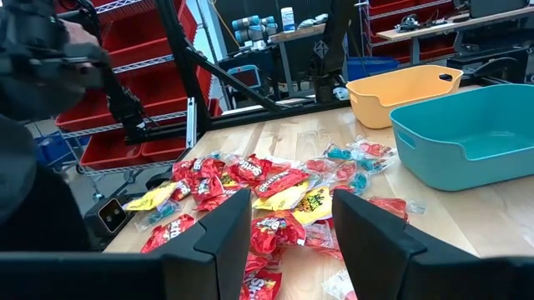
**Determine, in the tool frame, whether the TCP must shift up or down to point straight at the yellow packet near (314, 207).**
Down

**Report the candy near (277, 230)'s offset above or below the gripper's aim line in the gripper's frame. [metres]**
Down 0.126 m

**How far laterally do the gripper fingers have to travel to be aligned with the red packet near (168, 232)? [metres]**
Left 0.149 m

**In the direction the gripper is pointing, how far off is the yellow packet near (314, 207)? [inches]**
About 8.1 in

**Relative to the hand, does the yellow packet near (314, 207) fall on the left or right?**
Right

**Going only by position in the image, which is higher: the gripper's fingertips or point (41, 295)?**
The gripper's fingertips

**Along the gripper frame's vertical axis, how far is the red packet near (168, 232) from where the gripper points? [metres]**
Down 0.181 m

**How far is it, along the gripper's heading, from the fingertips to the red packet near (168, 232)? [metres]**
About 0.217 m

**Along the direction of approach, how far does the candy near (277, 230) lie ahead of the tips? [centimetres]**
About 14.7 cm

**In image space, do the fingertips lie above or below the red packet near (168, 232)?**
Above

